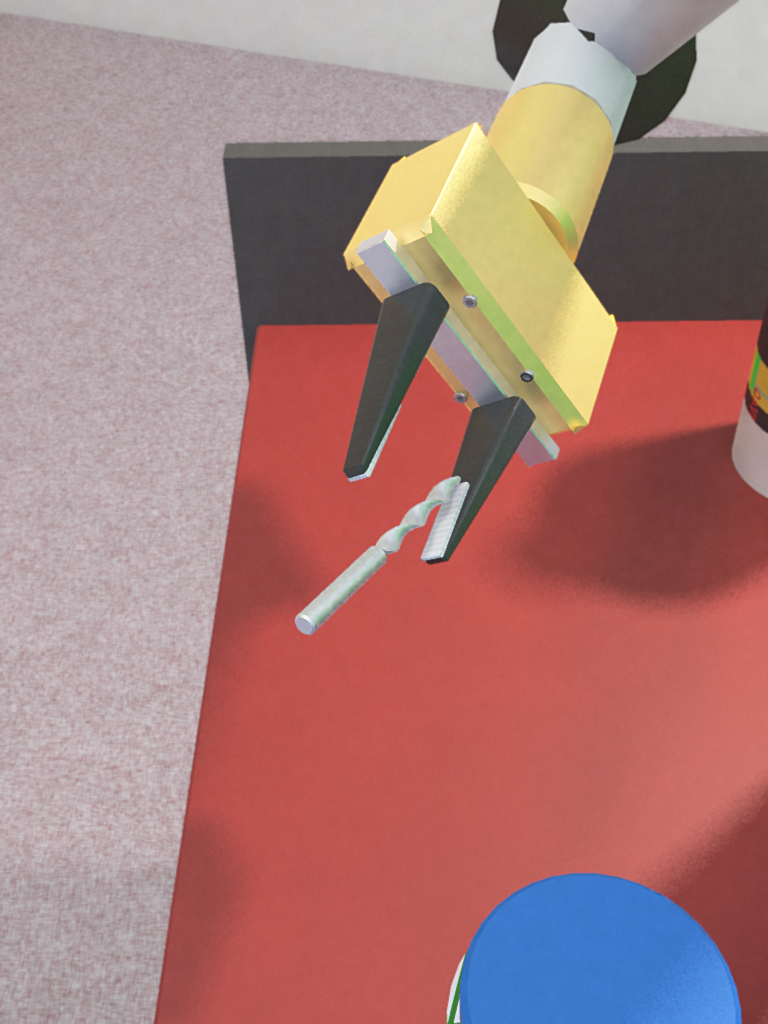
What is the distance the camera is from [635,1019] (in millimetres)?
340

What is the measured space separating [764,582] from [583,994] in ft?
1.084

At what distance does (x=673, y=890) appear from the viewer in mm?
499

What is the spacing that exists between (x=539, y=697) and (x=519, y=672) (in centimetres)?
1.8

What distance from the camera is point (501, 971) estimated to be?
35.1 centimetres

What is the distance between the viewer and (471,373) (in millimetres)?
397

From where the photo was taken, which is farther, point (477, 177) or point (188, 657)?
point (188, 657)

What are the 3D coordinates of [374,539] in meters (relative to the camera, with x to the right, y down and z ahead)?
(-0.005, 0.015, 0.655)

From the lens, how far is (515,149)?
1.407 ft

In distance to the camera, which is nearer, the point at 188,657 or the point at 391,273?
the point at 391,273

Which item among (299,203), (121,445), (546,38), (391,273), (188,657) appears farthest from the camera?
(121,445)

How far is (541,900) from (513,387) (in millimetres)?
165

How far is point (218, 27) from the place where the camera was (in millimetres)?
3498

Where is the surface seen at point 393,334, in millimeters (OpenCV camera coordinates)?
(3, -55, 368)

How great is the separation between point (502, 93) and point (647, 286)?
267.4 centimetres

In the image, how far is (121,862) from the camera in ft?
5.130

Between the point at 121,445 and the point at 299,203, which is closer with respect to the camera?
the point at 299,203

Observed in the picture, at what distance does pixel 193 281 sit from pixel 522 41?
2.158 m

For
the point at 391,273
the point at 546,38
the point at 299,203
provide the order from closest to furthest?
the point at 391,273, the point at 546,38, the point at 299,203

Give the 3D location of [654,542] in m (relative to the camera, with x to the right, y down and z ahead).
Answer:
(0.147, 0.017, 0.650)

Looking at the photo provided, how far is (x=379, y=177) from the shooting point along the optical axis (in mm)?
734

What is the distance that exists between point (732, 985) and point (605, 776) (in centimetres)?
19.3

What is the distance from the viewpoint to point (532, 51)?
1.601 ft
